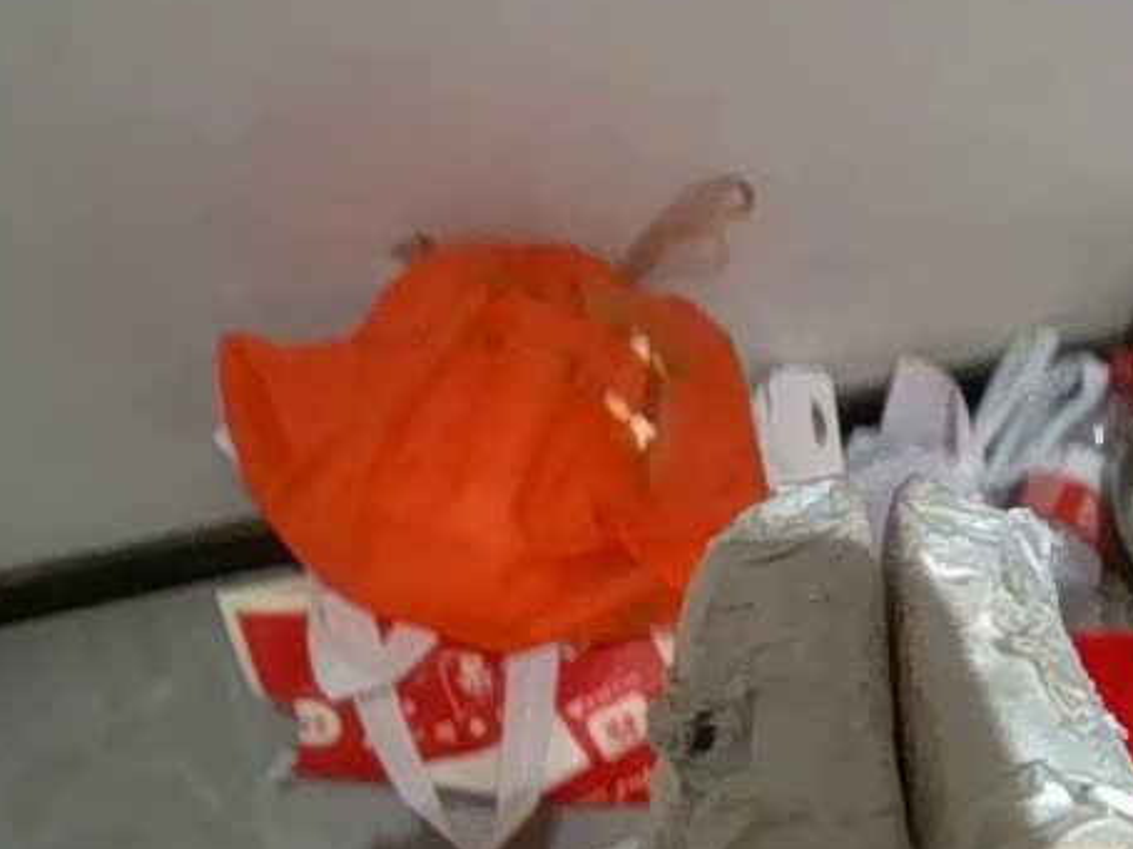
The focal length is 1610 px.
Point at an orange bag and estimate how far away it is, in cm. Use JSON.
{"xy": [501, 464], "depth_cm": 69.1}
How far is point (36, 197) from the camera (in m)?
0.72
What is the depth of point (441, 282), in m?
0.74
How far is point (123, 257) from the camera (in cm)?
77.0
